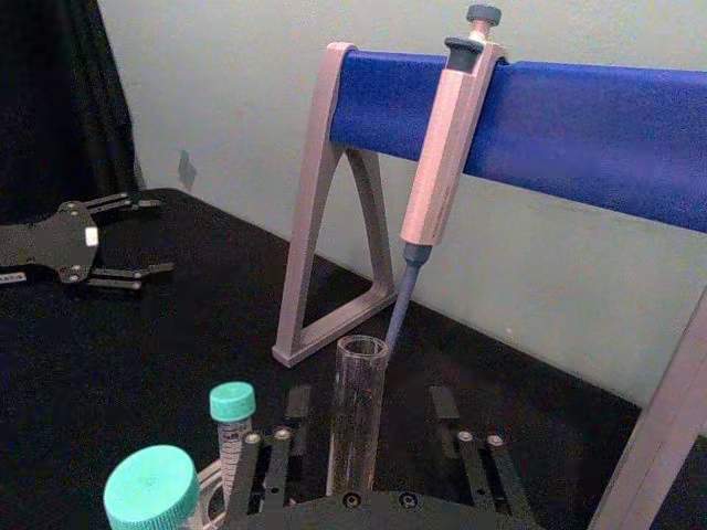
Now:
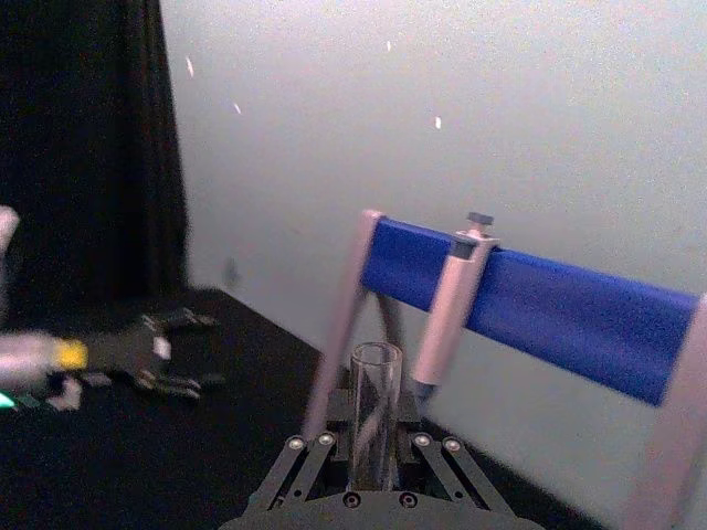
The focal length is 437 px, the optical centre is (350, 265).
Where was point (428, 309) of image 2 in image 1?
[415, 155]
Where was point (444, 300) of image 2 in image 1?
[439, 135]
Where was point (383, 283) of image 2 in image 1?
[358, 134]
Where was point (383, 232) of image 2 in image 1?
[353, 68]
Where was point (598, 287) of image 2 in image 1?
[655, 87]
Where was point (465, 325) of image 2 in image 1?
[464, 167]
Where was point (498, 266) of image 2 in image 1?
[506, 84]
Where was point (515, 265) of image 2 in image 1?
[529, 78]
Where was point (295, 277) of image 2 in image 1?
[257, 162]
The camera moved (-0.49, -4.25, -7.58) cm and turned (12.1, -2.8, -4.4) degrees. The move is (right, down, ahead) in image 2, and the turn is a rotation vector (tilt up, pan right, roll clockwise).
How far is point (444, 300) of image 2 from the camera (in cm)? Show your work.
In image 1: (439, 135)
Lens distortion: small
Without the rotation = (439, 135) rotated by (-12.1, 2.8, 4.4) degrees = (464, 238)
Shift in y = 238 - 300 = -62 px
Pixels from centre = 238 - 265 = -27 px
Depth = (focal length * move down - pixels from centre * move ahead) / shift = (437 * (-4.25) - (-27) * (-7.58)) / (-62) = (-1857.25 - 204.66) / (-62) = -2061.91 / (-62) = 33.3 cm
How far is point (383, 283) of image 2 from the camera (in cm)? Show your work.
In image 1: (358, 134)
Lens distortion: small
Without the rotation = (358, 134) rotated by (-12.1, 2.8, 4.4) degrees = (385, 231)
Shift in y = 231 - 283 = -52 px
Pixels from centre = 231 - 265 = -34 px
Depth = (focal length * move down - pixels from centre * move ahead) / shift = (437 * (-4.25) - (-34) * (-7.58)) / (-52) = (-1857.25 - 257.72) / (-52) = -2114.97 / (-52) = 40.7 cm
